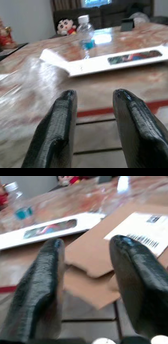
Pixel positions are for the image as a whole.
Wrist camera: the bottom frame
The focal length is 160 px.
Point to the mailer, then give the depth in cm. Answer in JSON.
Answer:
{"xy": [137, 234], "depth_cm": 23.7}

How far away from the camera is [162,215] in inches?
10.55

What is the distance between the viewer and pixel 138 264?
6.5cm

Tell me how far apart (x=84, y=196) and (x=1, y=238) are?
350 millimetres

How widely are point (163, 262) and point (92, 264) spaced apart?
0.078 metres

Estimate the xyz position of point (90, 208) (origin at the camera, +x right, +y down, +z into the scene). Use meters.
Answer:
(0.018, -0.145, 0.460)

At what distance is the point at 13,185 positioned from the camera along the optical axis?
412mm

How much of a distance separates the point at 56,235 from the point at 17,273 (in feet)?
0.335

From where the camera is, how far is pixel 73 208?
51.1cm

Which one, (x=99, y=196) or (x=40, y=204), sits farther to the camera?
(x=40, y=204)

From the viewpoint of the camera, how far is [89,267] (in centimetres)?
19.7

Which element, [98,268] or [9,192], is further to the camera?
[9,192]

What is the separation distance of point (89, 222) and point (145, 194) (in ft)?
0.668

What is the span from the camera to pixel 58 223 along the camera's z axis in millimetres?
350

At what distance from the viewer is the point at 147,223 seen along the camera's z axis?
0.257 meters

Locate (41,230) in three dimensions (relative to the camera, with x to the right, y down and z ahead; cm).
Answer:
(-9.4, -6.4, 35.0)

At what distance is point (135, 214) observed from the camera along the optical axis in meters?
0.294

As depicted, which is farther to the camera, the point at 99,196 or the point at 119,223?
the point at 99,196
